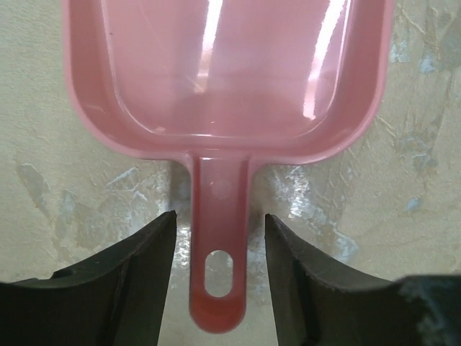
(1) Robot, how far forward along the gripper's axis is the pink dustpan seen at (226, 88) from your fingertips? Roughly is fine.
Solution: The pink dustpan seen at (226, 88): 51 mm.
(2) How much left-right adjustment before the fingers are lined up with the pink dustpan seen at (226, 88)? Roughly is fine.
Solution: Estimate: 4 mm right.
